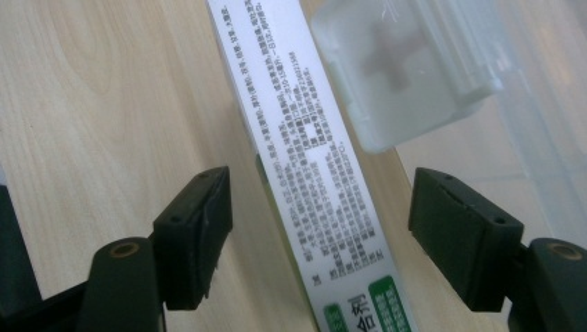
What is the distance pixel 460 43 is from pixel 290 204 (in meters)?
0.074

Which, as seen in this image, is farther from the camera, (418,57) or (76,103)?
(76,103)

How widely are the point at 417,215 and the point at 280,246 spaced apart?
0.100 metres

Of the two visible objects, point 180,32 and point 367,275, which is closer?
point 367,275

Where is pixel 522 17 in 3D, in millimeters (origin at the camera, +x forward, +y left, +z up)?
(212, -163, 106)

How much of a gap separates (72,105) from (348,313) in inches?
7.33

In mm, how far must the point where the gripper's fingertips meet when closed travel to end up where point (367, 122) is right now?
39

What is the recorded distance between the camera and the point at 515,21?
0.211m

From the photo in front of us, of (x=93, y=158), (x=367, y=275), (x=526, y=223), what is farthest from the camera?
(x=526, y=223)

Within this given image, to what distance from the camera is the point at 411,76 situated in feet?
0.367

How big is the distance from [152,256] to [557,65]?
0.913 ft

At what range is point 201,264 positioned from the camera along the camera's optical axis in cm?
7.1

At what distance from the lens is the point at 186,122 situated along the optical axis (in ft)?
0.594

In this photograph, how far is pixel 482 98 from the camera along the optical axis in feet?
0.310

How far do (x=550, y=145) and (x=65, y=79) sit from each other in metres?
0.315

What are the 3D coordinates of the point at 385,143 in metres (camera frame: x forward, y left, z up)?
(0.127, -0.039, 0.010)

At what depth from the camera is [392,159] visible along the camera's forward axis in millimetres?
193

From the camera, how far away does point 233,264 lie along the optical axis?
177mm

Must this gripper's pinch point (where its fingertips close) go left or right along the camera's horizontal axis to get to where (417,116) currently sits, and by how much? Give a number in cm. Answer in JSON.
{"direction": "right", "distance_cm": 3.8}

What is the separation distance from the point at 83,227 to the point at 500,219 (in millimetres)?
196

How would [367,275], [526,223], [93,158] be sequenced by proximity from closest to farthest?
1. [367,275]
2. [93,158]
3. [526,223]

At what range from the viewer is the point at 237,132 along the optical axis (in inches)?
7.24

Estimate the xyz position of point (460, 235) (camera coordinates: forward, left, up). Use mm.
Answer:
(78, -44, -18)

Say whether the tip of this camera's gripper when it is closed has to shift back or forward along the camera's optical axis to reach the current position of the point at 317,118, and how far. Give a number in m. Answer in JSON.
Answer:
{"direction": "back", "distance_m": 0.021}

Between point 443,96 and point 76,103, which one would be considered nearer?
point 443,96

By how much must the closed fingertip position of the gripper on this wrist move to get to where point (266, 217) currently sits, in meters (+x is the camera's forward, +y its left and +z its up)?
(0.069, 0.025, -0.025)

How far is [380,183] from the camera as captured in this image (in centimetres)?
19.1
